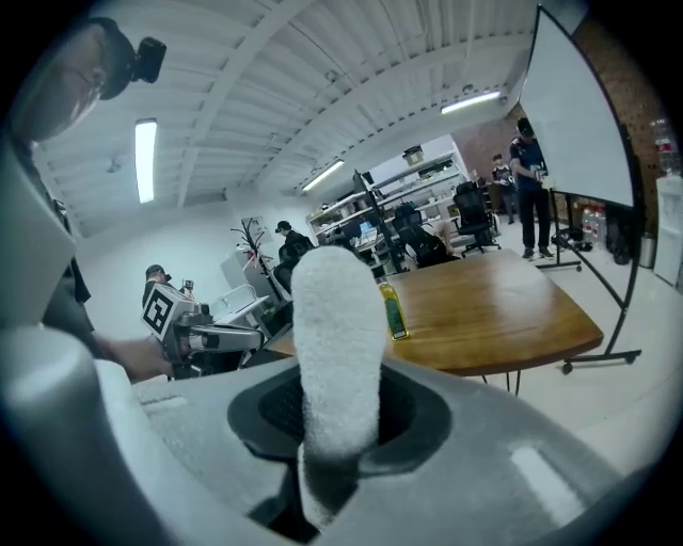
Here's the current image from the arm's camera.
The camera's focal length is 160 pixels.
Q1. In this photo, does the white cloth at column 337, row 319 lie less than 0.15 metres from the point the shot was taken from?
(a) Yes (b) No
A1. (a) Yes

Q2. In this photo, does the spot at pixel column 460, row 227 lie less than 0.9 metres from the point the shot was taken from?
(a) No (b) Yes
A2. (a) No

Q3. In this photo, does the spot at pixel column 242, row 243 lie less than 1 metre from the point the shot was taken from?
(a) No (b) Yes
A3. (a) No

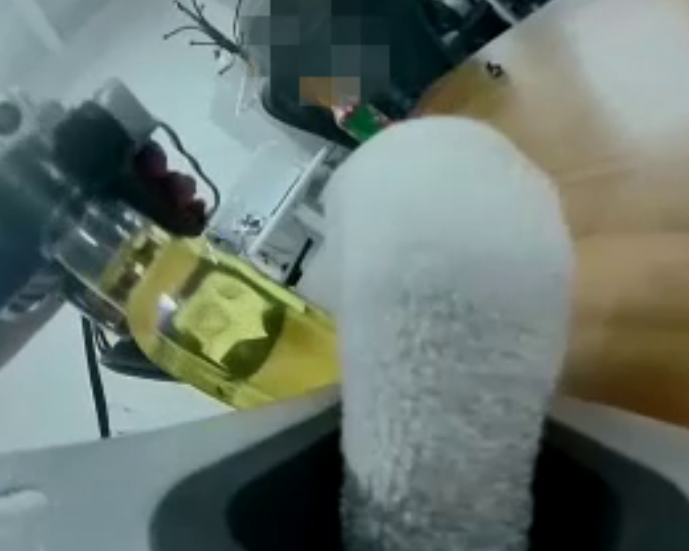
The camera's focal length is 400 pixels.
Q4. In this photo, does the spot at pixel column 576, row 456 lie less than 0.11 metres from the point the shot was taken from?
(a) Yes (b) No
A4. (a) Yes

Q5. In this photo, does the cloth at column 435, row 353 lie less than 0.17 metres from the point the shot was taken from?
(a) No (b) Yes
A5. (b) Yes

Q6. In this photo, does the spot at pixel column 610, row 205 lie less than 0.069 metres from the point the shot was taken from?
(a) Yes (b) No
A6. (b) No

